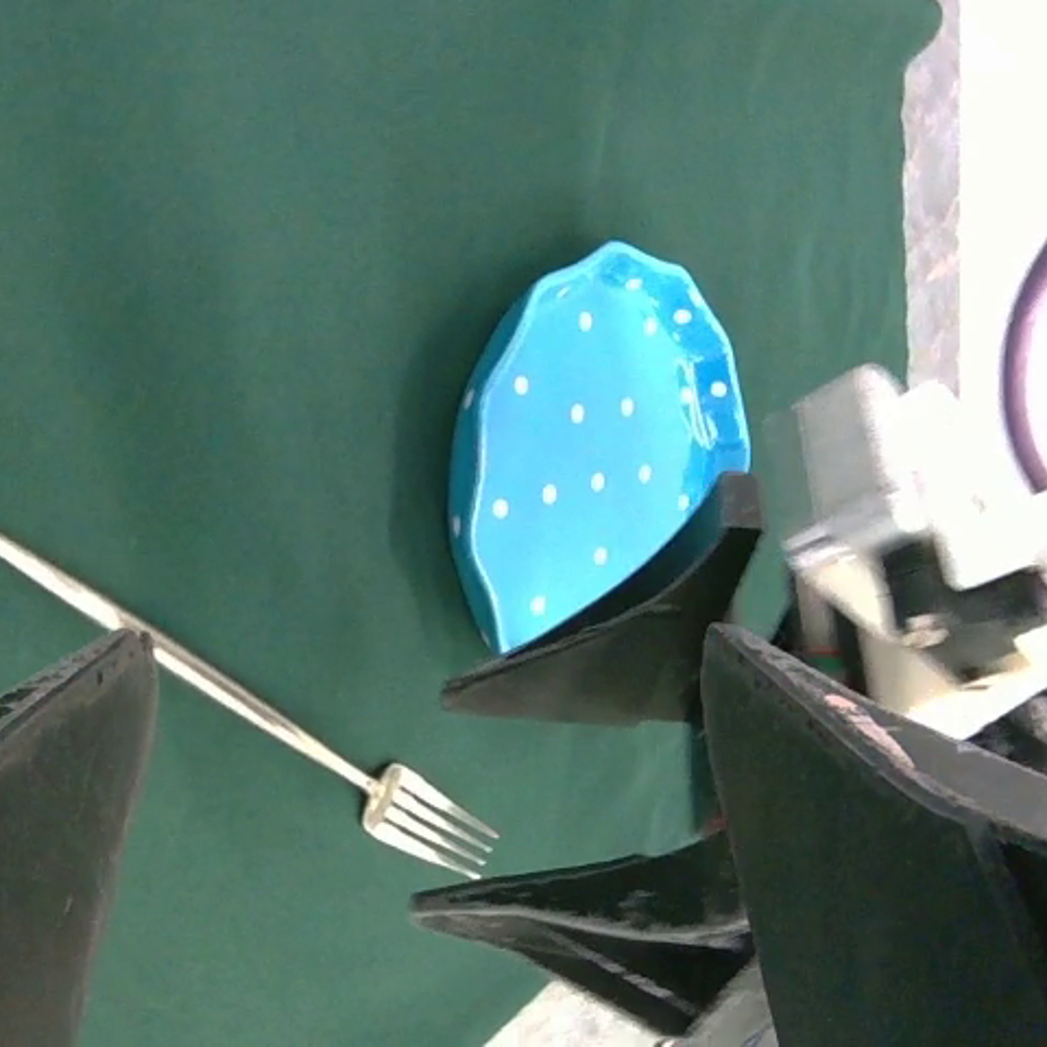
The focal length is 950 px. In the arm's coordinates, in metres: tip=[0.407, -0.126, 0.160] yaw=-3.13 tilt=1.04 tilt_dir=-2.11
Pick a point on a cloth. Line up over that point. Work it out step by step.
Cloth: pixel (57, 267)
Going straight down, the gripper lands at: (68, 573)
Gap right in the picture: about -0.003 m
Gap up in the picture: about 0.082 m
Picture right, in the arm's axes = (cos(yaw), sin(yaw)) = (cos(-3.13), sin(-3.13)) = (-1.000, -0.012)
Picture up, in the arm's axes = (-sin(yaw), cos(yaw)) = (0.012, -1.000)
Move = gap right * picture right + gap up * picture up = -0.003 * (-1.000, -0.012) + 0.082 * (0.012, -1.000) = (0.004, -0.082) m
New position = tip + move = (0.407, -0.126) + (0.004, -0.082) = (0.411, -0.208) m
Length of the move = sqrt(0.004^2 + (-0.082)^2) = 0.082 m
Lined up before the move (within 0.02 m)? 0.082 >= 0.02, so no
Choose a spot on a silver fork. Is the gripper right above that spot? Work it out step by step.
Silver fork: pixel (417, 819)
Going straight down, the gripper lands at: (68, 573)
Gap right in the picture: about 0.133 m
Gap up in the picture: about -0.104 m
Picture right, in the arm's axes = (cos(yaw), sin(yaw)) = (cos(-3.13), sin(-3.13)) = (-1.000, -0.012)
Picture up, in the arm's axes = (-sin(yaw), cos(yaw)) = (0.012, -1.000)
Move = gap right * picture right + gap up * picture up = 0.133 * (-1.000, -0.012) + (-0.104) * (0.012, -1.000) = (-0.134, 0.102) m
New position = tip + move = (0.407, -0.126) + (-0.134, 0.102) = (0.273, -0.024) m
Length of the move = sqrt((-0.134)^2 + 0.102^2) = 0.168 m
Lined up (within 0.02 m)? 0.168 >= 0.02, so no
